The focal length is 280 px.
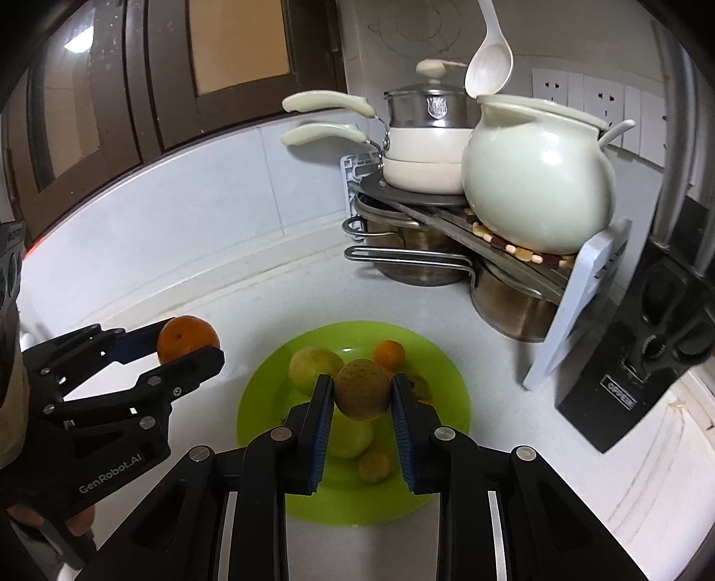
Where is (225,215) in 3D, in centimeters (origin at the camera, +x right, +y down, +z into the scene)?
(-22.3, -14.9, 39.4)

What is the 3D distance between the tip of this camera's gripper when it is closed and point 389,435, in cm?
12.5

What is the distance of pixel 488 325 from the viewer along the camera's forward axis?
0.319 m

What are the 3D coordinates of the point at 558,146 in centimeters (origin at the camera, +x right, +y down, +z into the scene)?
(13.8, -11.2, 13.1)

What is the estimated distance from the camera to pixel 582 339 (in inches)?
10.77

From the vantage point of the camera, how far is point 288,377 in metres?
0.276

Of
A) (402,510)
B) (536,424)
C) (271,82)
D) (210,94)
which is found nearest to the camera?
(402,510)

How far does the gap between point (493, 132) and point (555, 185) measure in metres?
0.064

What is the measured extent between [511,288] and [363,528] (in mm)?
267

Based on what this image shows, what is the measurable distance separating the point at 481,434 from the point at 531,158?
23.3 cm

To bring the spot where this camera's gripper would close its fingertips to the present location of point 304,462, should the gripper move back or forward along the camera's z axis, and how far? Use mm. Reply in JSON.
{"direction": "back", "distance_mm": 60}

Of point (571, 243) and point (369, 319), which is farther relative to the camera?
point (369, 319)

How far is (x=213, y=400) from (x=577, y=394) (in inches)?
14.94

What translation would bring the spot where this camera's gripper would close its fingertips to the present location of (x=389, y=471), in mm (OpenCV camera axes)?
(21, 92, 58)

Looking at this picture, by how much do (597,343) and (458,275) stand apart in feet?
0.745

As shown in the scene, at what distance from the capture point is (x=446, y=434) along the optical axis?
0.250 ft

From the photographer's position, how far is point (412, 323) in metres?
0.337

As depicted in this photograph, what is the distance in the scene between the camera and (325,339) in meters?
0.308

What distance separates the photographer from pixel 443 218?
10.76 inches

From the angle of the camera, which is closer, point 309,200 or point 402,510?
point 402,510

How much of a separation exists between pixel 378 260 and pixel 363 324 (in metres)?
0.080

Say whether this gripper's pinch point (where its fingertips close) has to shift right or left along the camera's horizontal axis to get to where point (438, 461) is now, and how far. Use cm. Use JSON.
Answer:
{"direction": "right", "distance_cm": 2.1}

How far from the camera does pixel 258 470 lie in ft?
0.199

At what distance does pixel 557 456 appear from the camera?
17.9cm

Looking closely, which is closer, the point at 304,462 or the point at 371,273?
the point at 304,462

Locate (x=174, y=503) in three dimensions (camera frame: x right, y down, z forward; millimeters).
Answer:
(-50, 53, 46)

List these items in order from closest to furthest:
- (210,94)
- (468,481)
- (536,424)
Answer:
(468,481) < (536,424) < (210,94)
